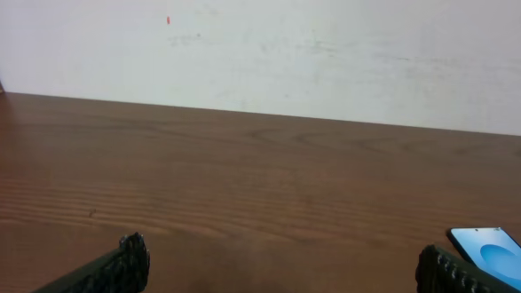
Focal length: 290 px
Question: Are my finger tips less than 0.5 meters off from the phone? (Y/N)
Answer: Y

